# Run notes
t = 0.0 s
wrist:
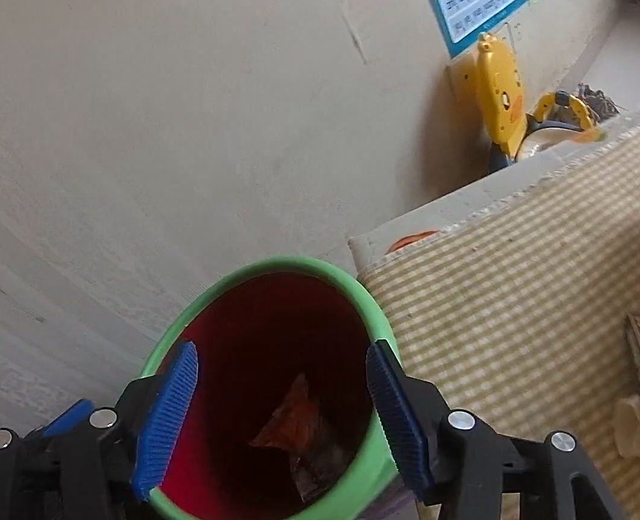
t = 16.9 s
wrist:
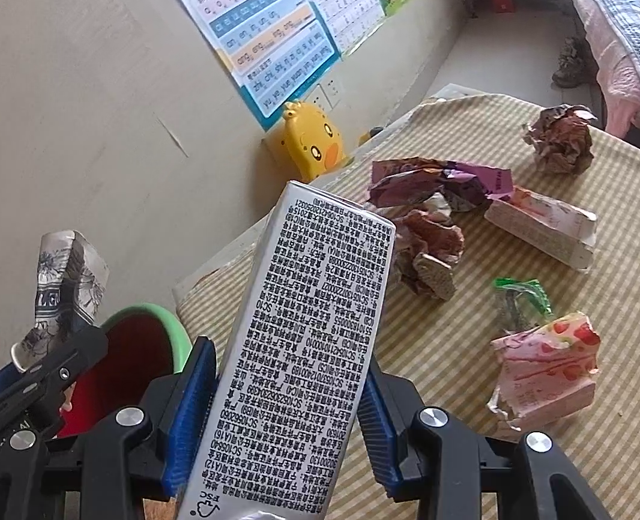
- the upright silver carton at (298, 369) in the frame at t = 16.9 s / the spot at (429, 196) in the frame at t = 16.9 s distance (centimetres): 29.5
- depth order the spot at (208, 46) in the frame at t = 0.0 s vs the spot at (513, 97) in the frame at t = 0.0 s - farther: spot at (513, 97) in the frame at t = 0.0 s
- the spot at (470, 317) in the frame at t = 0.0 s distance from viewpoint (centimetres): 25.5
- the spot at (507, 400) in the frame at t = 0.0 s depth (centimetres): 20.8
